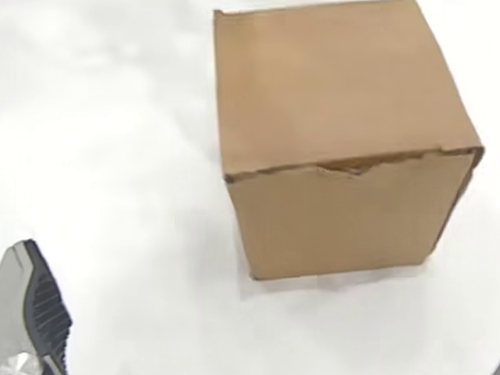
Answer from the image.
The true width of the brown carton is 0.081 metres.
